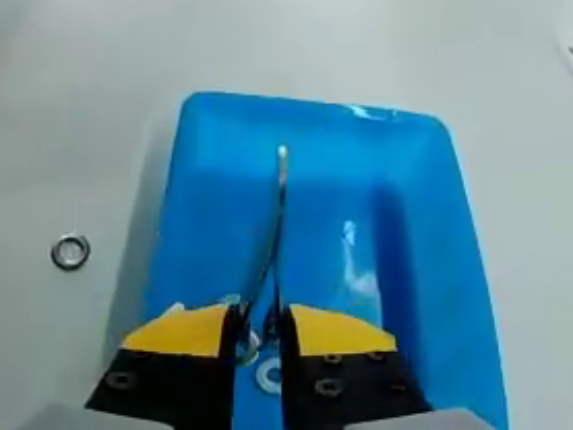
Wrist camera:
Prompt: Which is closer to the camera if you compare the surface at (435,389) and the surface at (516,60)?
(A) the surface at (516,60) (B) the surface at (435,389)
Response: B

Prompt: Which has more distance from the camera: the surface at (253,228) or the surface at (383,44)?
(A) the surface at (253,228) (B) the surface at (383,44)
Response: B

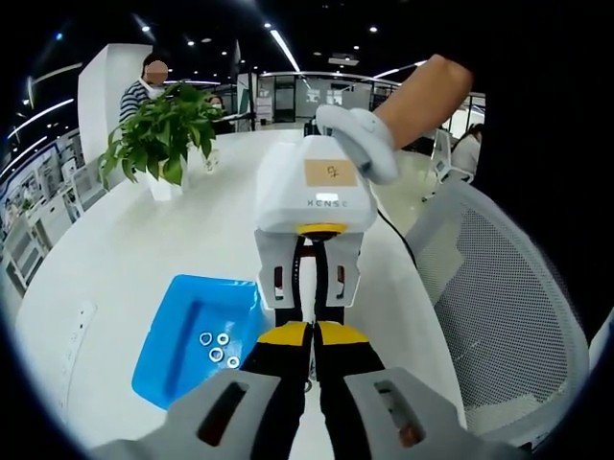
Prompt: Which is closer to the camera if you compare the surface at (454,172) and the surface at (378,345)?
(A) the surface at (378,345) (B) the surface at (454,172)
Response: A

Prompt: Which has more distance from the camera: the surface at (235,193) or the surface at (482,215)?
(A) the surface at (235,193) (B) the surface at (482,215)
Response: A

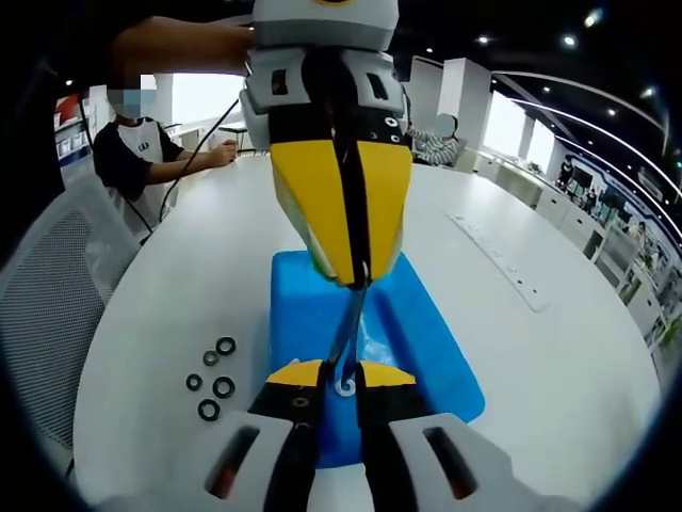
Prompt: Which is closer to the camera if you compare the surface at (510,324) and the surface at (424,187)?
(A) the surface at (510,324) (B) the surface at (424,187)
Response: A

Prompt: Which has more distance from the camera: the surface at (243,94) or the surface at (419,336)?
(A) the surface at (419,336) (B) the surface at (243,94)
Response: A

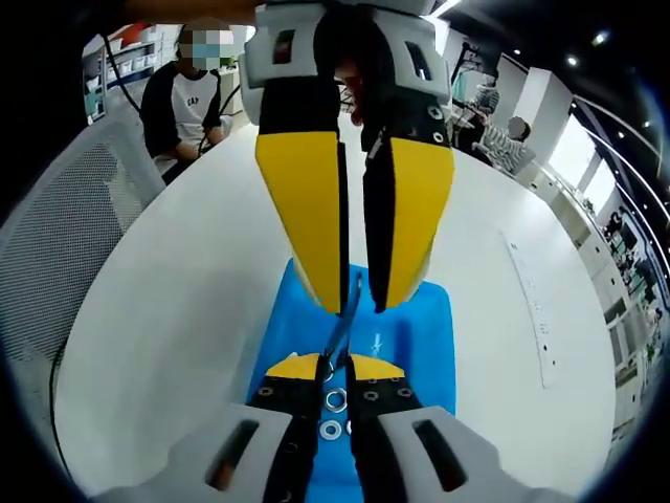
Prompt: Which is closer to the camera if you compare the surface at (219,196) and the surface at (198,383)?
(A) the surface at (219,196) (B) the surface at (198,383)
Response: B

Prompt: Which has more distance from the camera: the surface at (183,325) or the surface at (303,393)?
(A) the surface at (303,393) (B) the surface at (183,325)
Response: B

